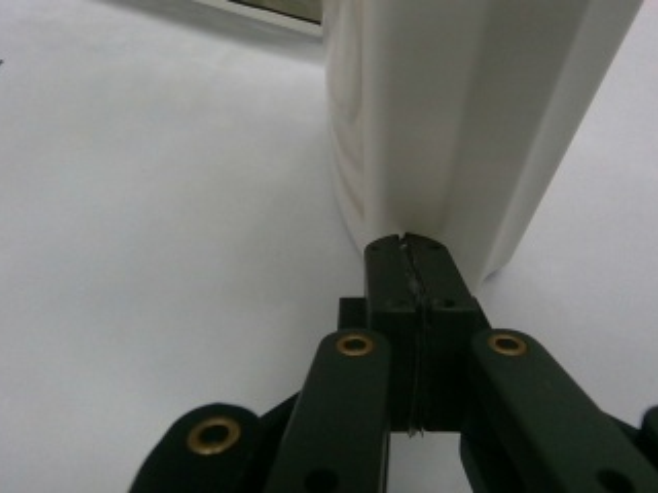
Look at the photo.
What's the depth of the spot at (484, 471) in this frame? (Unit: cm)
6.7
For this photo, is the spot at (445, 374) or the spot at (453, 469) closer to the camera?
spot at (445, 374)
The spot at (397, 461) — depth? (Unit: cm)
10.8
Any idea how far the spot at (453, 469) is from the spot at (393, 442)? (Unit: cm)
1.6
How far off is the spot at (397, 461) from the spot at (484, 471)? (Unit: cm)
4.6
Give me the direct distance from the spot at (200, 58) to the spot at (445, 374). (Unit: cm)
16.9
